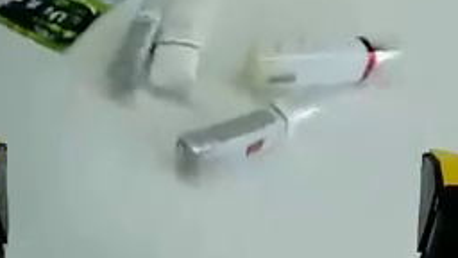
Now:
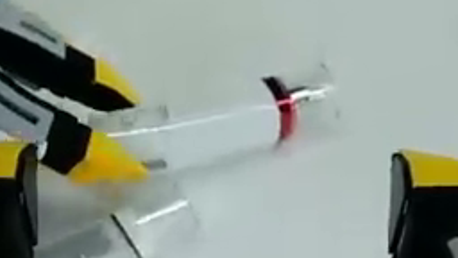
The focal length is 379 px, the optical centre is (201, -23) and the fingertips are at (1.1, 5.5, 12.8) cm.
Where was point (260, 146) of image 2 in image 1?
[348, 81]
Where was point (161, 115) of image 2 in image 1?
[275, 49]
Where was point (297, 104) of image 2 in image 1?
[377, 59]
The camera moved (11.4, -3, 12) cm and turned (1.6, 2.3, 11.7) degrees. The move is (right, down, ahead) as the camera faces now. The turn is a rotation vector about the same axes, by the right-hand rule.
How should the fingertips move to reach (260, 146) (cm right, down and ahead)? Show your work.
In image 1: (348, 81)
Lens distortion: too large to triangulate
Estimated depth ≈ 23.5 cm
Right of the camera ≈ 3.9 cm
Down from the camera ≈ 11.3 cm
From the fingertips = (right, down, depth) - fingertips = (3.9, 11.3, 23.5) - (1.1, 5.5, 12.8) = (2.8, 5.8, 10.7) cm
Would closing now pinch that exact spot? no
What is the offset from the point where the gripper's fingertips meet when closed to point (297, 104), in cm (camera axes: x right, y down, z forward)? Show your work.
In image 1: (377, 59)
Lens distortion: too large to triangulate
Estimated depth ≈ 23.5 cm
Right of the camera ≈ 6.4 cm
Down from the camera ≈ 8.4 cm
From the fingertips = (right, down, depth) - fingertips = (6.4, 8.4, 23.5) - (1.1, 5.5, 12.8) = (5.3, 2.9, 10.7) cm
Would closing now pinch that exact spot? no
